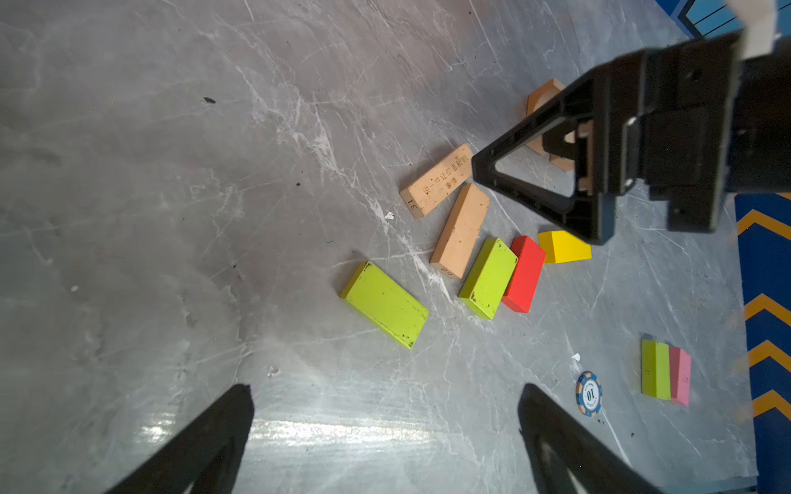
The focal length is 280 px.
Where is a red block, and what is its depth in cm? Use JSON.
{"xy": [520, 290], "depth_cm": 24.8}
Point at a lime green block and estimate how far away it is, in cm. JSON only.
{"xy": [372, 294], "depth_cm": 18.9}
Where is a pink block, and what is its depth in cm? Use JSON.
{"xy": [679, 357], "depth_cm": 35.0}
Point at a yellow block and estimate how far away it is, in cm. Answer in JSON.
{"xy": [564, 248], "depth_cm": 27.9}
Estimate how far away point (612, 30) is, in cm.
40.6
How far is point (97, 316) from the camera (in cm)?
14.2
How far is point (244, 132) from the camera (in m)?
0.181
